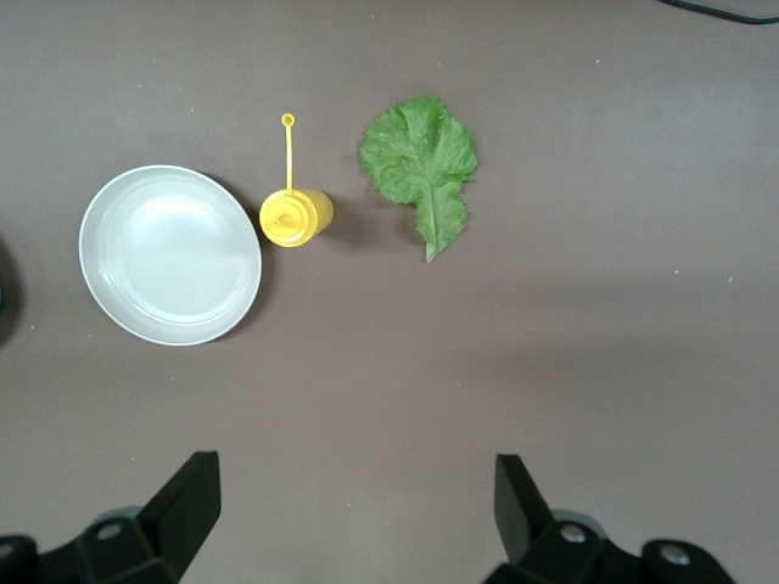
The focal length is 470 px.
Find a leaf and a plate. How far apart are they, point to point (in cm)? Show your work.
Leaf: pixel (418, 152), depth ≈ 49.8 cm
Plate: pixel (168, 246), depth ≈ 52.5 cm
Difference in the image plane ≈ 29.4 cm
Depth difference = 52.5 - 49.8 = 2.7 cm
Straight-line distance = sqrt(difference in the image plane^2 + depth difference^2) = sqrt(29.4^2 + 2.7^2) = 29.5 cm
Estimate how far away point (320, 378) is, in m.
0.565
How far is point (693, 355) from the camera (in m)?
0.560
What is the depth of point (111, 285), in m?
0.525
